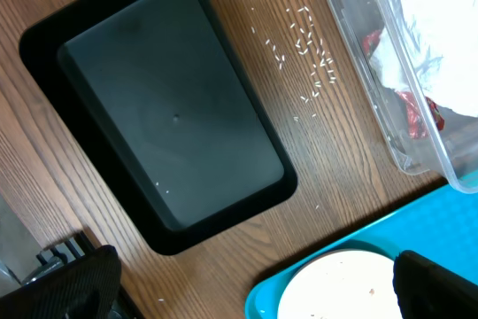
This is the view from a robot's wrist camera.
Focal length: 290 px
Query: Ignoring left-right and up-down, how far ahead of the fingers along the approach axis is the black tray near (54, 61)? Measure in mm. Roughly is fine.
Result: About 253 mm.
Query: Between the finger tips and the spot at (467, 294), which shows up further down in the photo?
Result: The spot at (467, 294).
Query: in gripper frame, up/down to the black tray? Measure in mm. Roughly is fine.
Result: 32 mm up.
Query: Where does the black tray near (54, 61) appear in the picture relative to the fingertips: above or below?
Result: Above.
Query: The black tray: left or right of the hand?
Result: Left.
